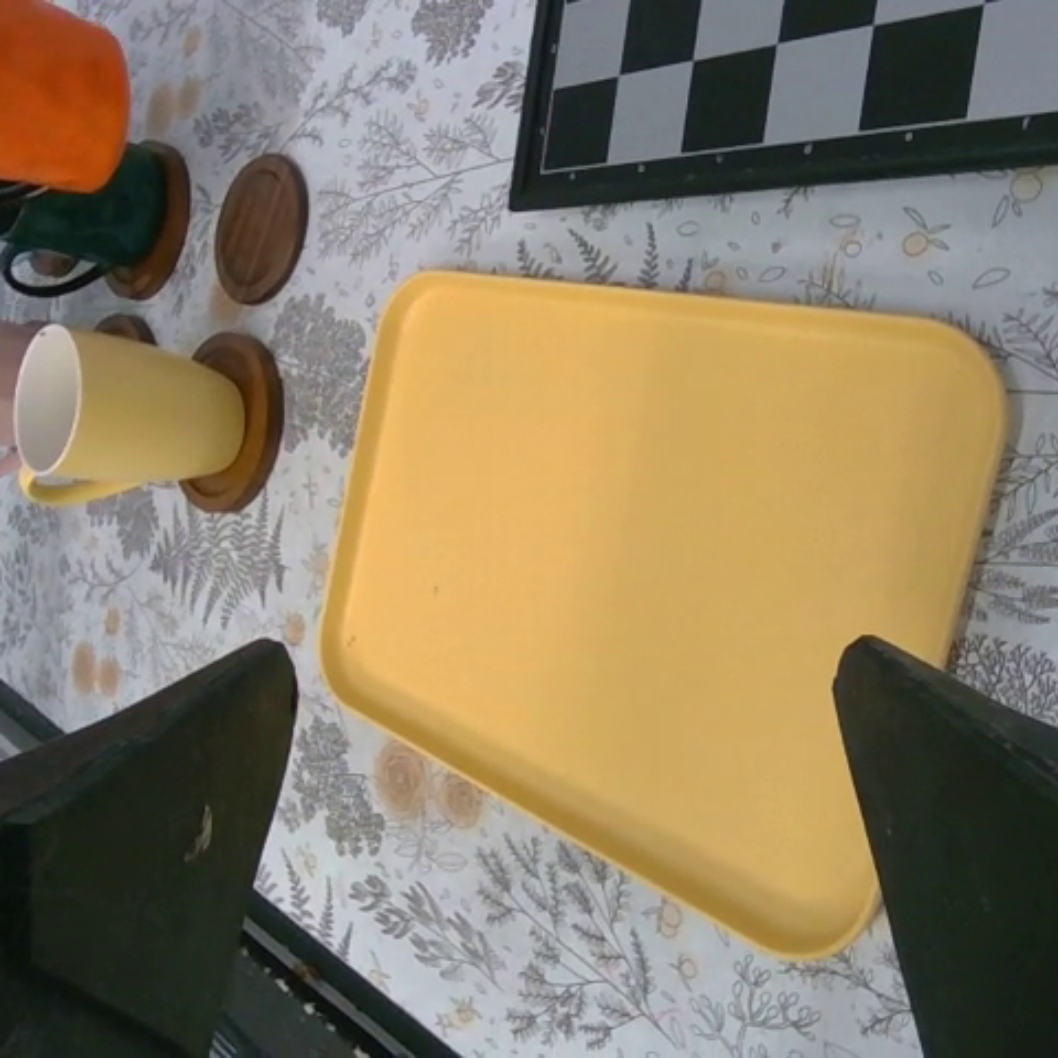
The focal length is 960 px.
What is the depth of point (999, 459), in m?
0.294
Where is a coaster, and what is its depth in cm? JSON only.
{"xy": [267, 199], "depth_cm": 56.4}
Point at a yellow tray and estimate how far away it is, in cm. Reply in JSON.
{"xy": [668, 483], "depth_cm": 37.8}
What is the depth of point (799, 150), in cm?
33.0
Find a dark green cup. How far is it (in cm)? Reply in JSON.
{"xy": [98, 225], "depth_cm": 61.0}
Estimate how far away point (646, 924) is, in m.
0.377
